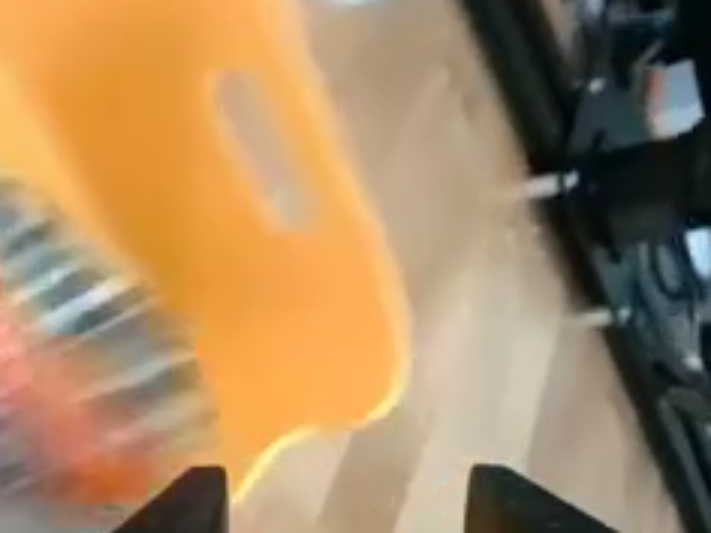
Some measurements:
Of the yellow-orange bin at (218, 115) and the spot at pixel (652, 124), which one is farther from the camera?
The spot at pixel (652, 124).
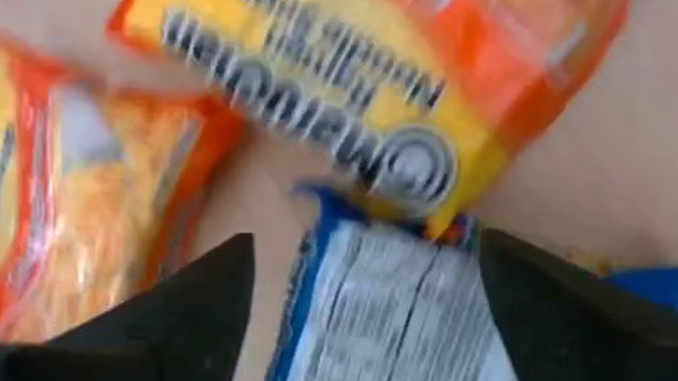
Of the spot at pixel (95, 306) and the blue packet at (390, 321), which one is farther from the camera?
The spot at pixel (95, 306).
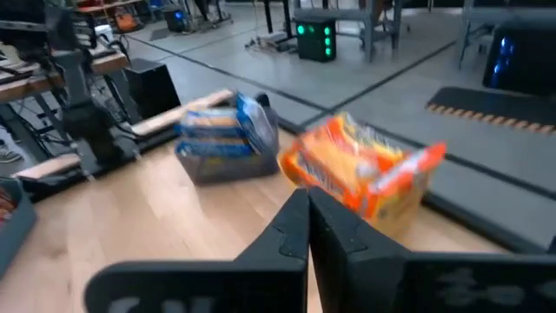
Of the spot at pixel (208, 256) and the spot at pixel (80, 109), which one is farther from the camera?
The spot at pixel (80, 109).
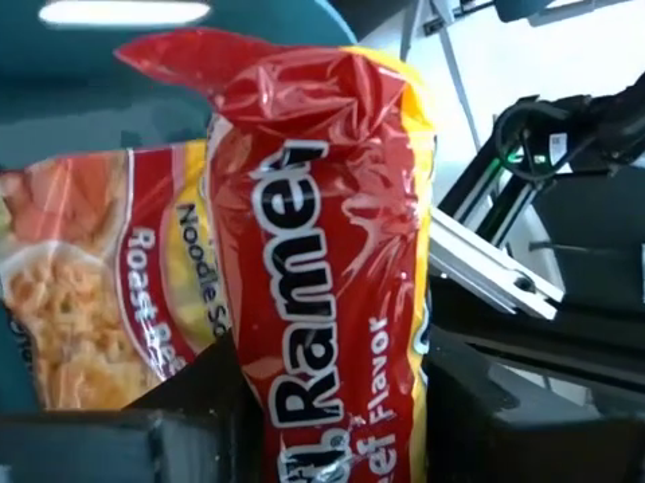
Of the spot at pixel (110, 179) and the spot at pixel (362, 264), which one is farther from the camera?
The spot at pixel (110, 179).
